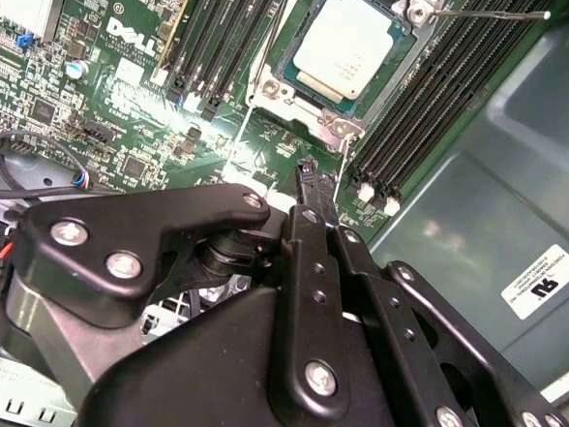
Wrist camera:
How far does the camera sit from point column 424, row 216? 23.6 cm.
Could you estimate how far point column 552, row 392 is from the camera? 12.6 cm.
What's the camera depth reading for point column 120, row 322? 6.9 cm.
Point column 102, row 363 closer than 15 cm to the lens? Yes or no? Yes.
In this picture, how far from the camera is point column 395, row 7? 19.6 cm.
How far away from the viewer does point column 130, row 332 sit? 7.0 cm.
